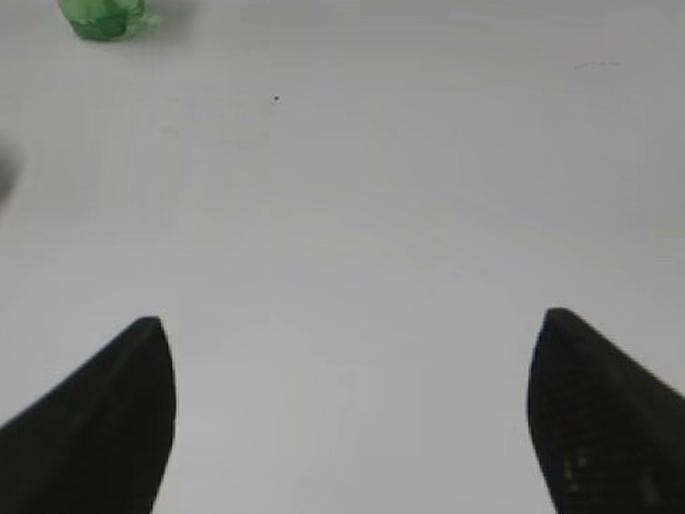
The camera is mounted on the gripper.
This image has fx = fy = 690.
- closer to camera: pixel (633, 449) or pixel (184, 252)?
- Pixel (633, 449)
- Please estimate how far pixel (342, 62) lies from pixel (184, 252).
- Around 18.6 cm
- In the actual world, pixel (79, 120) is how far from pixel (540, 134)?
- Around 30.5 cm
